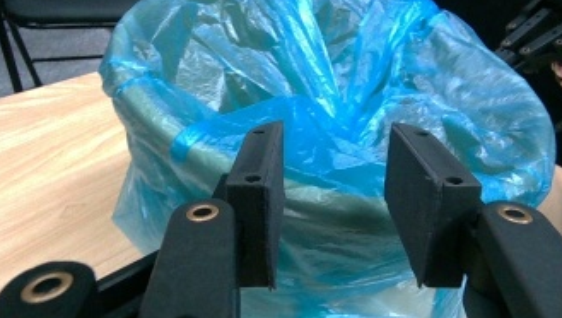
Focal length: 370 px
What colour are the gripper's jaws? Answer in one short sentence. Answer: The gripper's jaws are black.
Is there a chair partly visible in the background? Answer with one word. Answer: Yes
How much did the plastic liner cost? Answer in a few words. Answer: Can't tell from the photo.
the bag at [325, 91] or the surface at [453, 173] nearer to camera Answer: The surface at [453, 173]
